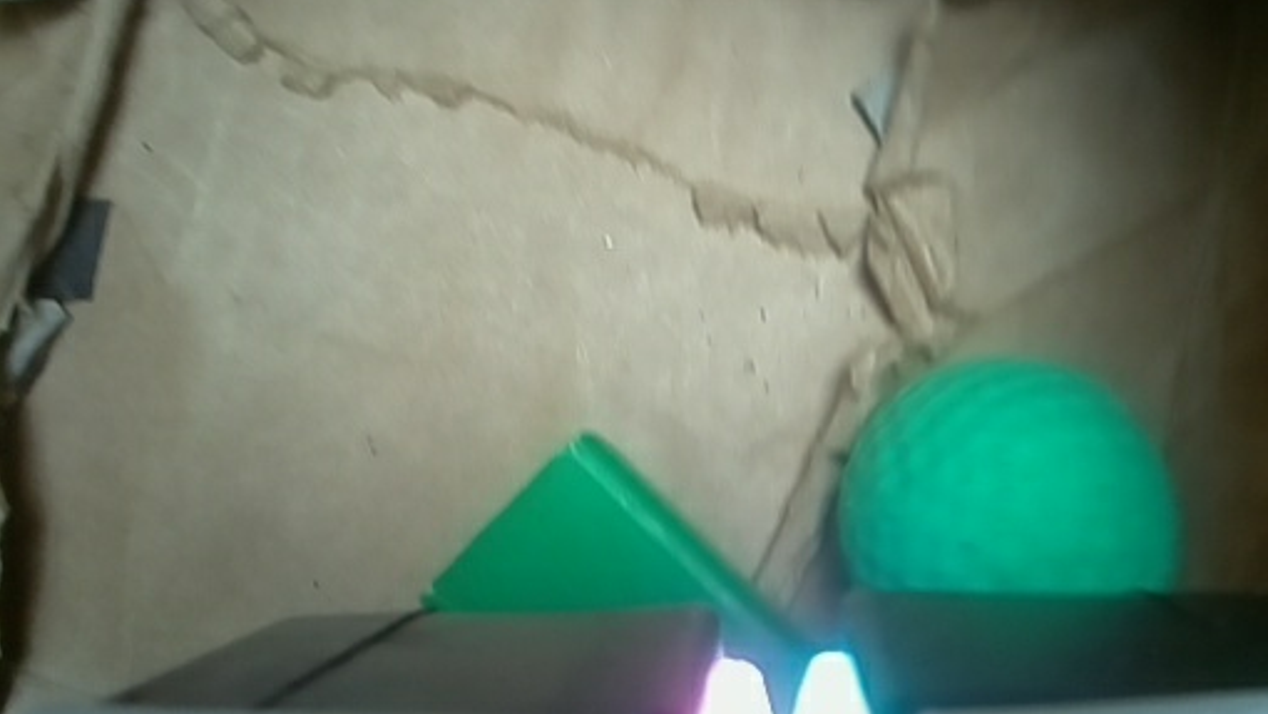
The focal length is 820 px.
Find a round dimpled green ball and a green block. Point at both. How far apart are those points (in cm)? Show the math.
Round dimpled green ball: at (1003, 476), depth: about 8.6 cm
Green block: at (588, 538), depth: about 9.8 cm
Gap in the image plane: about 4.7 cm
Depth gap = 9.8 - 8.6 = 1.2 cm
Distance = sqrt(gap in the image plane^2 + depth gap^2) = sqrt(4.7^2 + 1.2^2) = 4.9 cm
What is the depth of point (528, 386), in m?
0.114
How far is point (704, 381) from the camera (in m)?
0.118
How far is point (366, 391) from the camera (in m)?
0.109
